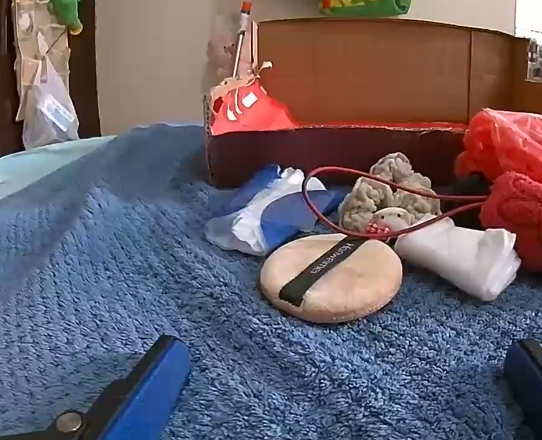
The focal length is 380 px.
Measured from the camera, the surface at <419, 97> is 17.7 in away.
Measured from the camera, the surface at <451, 393> is 3.4 in away.
Measured from the camera, the surface at <197, 91> is 56.7 in away.
